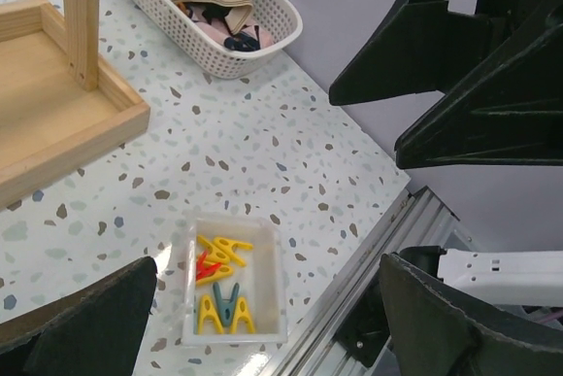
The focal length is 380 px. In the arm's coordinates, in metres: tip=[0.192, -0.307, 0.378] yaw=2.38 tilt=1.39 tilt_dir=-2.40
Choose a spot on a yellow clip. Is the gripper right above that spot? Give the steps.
Yellow clip: at (241, 313)
Going straight down, the gripper lands at: (155, 367)
Offset right in the image ≈ 0.095 m
Offset up in the image ≈ 0.070 m
Image right, in the arm's axes = (cos(yaw), sin(yaw)) = (cos(2.38), sin(2.38)) = (-0.724, 0.690)
Image up, in the arm's axes = (-sin(yaw), cos(yaw)) = (-0.690, -0.724)
Move = offset right * image right + offset up * image up = 0.095 * (-0.724, 0.690) + 0.070 * (-0.690, -0.724) = (-0.117, 0.015) m
Target = tip + move = (0.192, -0.307) + (-0.117, 0.015) = (0.075, -0.292) m
Distance to move = sqrt((-0.117)^2 + 0.015^2) = 0.118 m
Lined up (within 0.02 m)? 0.118 >= 0.02, so no
